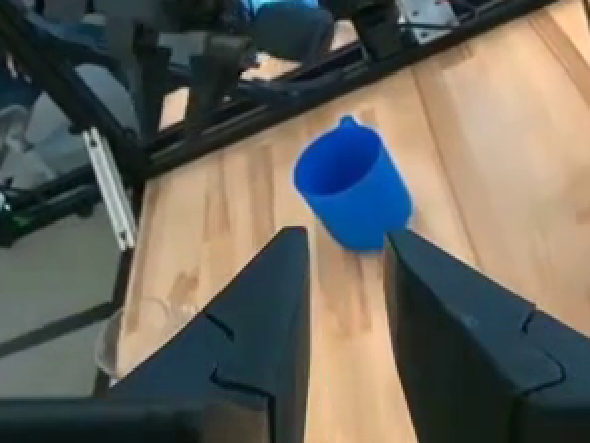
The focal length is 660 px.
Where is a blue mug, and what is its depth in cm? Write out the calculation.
Position in the image: (339, 166)
Edges: (319, 216), (391, 159)
Size in the image = sqrt((391 - 319)**2 + (216 - 159)**2) = 92 px
Real size ~ 7.8 cm
Distance from the camera = focal length * real size / size in the image = 660 * 7.8 / 92 = 56.0 cm
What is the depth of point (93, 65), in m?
0.76
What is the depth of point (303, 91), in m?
0.80
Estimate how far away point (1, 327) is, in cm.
220.5
